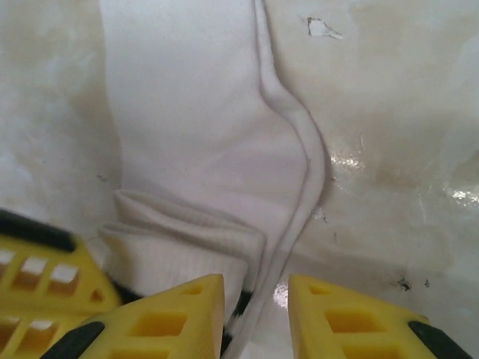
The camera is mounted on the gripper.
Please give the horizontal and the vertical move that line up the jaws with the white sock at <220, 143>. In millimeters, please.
Shift it 16 mm left and 22 mm up.

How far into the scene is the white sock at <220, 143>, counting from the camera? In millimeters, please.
141 mm from the camera.

